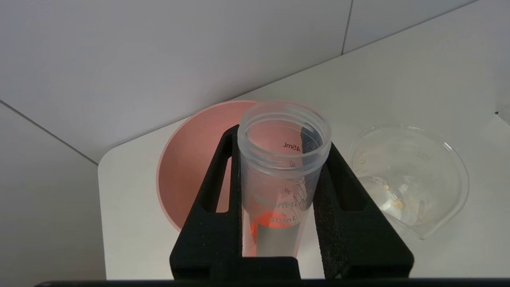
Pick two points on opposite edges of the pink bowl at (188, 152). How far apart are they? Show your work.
True size ≈ 12.5 cm
Opposite edges: (161, 207), (224, 102)
Size in the image = √((224 − 161)² + (207 − 102)²) = 122 px
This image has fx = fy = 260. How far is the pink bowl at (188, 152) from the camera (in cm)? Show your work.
Distance = focal length × true size ÷ size in the image = 260 × 12.5 ÷ 122 = 26.6 cm
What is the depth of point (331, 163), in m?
0.102
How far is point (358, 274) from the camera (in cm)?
6.3
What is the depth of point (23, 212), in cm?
39.5
